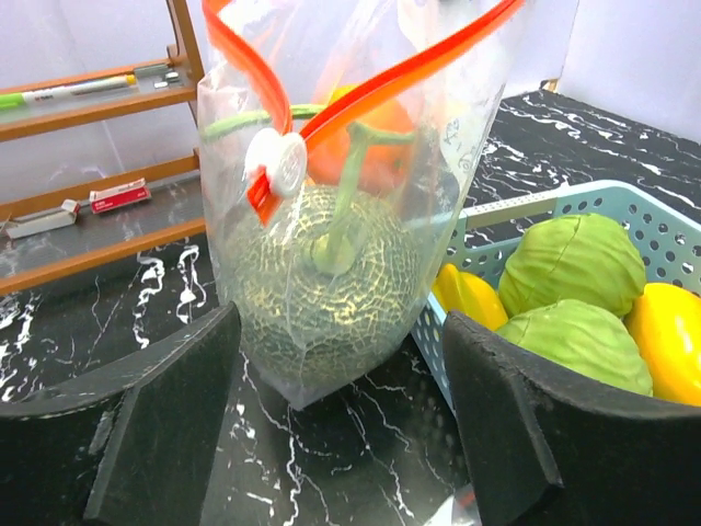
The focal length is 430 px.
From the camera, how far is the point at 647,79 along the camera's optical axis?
2.177 ft

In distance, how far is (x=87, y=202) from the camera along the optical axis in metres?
0.555

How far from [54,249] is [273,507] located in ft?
1.315

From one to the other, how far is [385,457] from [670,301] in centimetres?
21.7

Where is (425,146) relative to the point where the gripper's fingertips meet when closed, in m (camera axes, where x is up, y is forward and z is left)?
(0.065, 0.017, -0.034)

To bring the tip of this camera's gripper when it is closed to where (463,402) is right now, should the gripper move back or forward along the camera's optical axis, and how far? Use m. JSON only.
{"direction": "back", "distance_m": 0.027}

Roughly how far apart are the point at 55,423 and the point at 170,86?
42.0 centimetres

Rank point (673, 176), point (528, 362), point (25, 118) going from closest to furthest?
1. point (528, 362)
2. point (25, 118)
3. point (673, 176)

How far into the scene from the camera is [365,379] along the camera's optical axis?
319 mm

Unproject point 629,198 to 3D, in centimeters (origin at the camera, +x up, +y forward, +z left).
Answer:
(5.4, 34.3, -23.1)

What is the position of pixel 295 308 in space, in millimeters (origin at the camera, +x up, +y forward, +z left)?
(-18, 183, 20)

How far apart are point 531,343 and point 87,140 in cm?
58.0

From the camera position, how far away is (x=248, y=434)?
29.1 cm

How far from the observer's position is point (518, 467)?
84 mm

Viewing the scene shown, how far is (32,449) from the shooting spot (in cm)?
5.3

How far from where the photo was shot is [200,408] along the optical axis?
11.5 centimetres

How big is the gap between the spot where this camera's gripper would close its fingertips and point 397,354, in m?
0.197

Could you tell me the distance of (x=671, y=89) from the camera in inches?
24.97

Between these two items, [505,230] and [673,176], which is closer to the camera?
[505,230]

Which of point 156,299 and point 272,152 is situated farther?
point 156,299

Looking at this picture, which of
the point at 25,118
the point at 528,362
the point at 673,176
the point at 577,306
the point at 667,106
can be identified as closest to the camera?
the point at 528,362

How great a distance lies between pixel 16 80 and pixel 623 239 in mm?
628

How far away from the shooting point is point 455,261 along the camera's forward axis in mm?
346

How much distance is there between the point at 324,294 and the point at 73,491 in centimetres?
12.5

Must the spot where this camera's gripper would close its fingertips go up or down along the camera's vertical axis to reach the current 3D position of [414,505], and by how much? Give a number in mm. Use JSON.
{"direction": "down", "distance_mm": 121}

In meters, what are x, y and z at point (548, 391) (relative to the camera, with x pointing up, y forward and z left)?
(-0.023, 0.078, -0.038)

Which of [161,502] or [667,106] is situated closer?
[161,502]
